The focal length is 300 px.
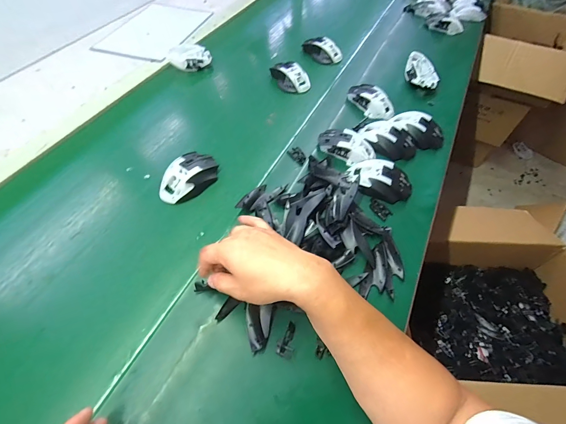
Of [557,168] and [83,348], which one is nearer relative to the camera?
[83,348]

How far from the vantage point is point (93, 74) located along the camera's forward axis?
2.304ft

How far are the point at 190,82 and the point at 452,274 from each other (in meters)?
0.929

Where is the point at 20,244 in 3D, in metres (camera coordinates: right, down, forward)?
(-0.407, 0.050, 0.466)

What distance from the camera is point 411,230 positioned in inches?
20.23

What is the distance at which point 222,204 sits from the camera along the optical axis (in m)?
0.525

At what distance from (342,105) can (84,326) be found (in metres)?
0.638

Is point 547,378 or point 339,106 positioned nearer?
point 339,106

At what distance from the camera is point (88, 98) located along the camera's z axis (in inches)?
25.86

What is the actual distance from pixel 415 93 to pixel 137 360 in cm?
78.1

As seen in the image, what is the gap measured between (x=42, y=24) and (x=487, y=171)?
70.85 inches

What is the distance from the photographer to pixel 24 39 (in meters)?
0.681

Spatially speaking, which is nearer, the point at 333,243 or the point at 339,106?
the point at 333,243

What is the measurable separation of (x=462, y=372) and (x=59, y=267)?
91.9 cm

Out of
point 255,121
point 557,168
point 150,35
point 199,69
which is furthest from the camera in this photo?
point 557,168

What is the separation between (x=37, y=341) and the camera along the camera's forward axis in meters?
0.399

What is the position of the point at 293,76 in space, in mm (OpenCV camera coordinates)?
(25, -315, 698)

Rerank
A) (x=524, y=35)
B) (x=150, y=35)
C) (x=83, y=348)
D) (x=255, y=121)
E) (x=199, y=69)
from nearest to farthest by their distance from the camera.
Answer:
(x=83, y=348) < (x=255, y=121) < (x=199, y=69) < (x=150, y=35) < (x=524, y=35)

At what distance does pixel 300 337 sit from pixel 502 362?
28.53 inches

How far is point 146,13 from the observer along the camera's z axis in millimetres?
872

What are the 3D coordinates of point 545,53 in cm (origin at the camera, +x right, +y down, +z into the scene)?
(86.6, -52.4, 98.7)

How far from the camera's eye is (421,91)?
72.7 centimetres

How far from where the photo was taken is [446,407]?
0.989 feet
